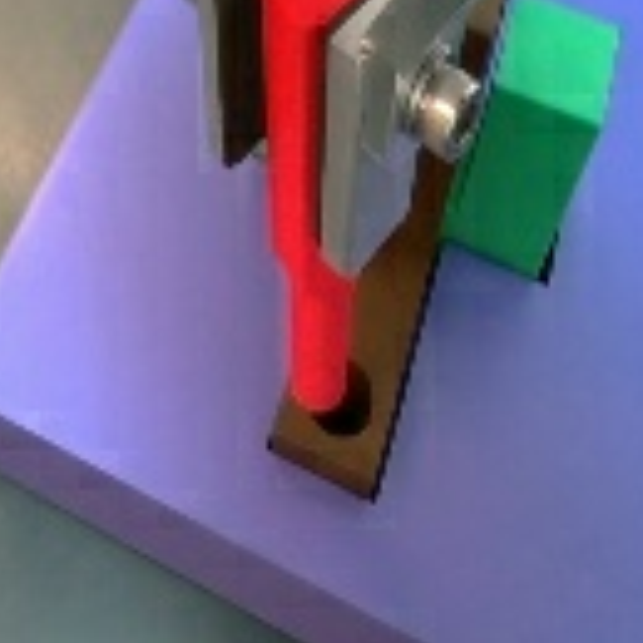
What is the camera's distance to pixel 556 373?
9.68 inches

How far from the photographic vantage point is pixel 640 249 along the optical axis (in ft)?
0.878

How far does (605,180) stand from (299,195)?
16.1cm

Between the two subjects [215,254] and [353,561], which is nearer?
[353,561]

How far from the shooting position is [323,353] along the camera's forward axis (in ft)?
0.645

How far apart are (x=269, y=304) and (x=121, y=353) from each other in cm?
4.8

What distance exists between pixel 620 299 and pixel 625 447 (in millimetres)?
40

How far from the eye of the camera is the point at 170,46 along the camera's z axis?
0.285 m

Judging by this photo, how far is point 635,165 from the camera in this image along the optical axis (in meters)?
0.282

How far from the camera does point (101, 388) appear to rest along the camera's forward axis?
0.229 m

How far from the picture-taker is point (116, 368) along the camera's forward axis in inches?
9.14

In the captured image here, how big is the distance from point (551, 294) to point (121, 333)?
0.455 ft

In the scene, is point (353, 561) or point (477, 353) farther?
point (477, 353)

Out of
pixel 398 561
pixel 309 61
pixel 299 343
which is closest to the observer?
pixel 309 61

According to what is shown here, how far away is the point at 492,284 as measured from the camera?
0.256 meters

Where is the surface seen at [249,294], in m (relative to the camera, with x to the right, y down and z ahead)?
(-0.023, -0.007, 0.247)

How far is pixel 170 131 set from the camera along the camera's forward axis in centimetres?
27.0

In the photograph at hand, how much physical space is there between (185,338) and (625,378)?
0.137 meters

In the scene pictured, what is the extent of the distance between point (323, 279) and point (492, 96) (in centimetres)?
7.5

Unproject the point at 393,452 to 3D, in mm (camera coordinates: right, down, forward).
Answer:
(21, 29, 230)

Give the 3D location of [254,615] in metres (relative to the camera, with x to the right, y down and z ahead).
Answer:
(-0.023, 0.075, 0.260)

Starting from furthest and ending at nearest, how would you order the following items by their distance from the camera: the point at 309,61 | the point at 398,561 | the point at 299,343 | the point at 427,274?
the point at 427,274, the point at 398,561, the point at 299,343, the point at 309,61

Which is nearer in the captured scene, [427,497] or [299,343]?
[299,343]
